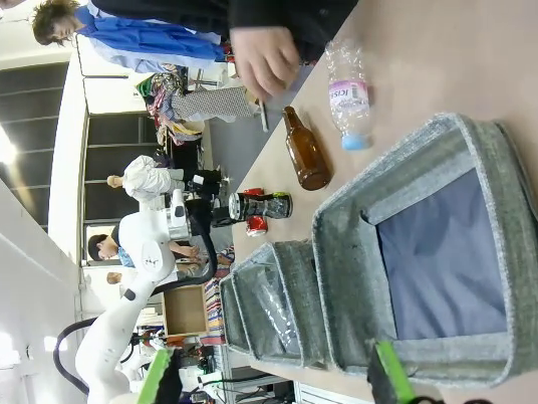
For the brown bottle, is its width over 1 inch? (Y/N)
Y
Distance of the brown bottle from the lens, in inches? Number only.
23.6
